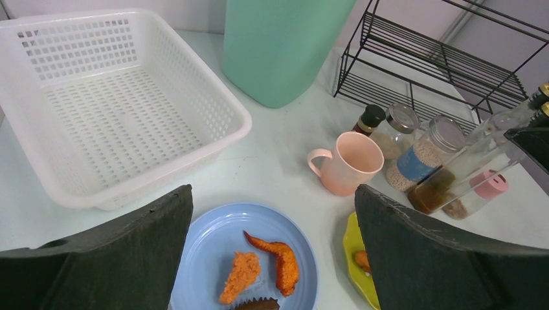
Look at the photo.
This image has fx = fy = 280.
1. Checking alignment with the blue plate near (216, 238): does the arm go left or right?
left
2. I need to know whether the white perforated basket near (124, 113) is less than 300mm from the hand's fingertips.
nope
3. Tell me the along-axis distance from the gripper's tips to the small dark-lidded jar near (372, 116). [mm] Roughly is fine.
303mm
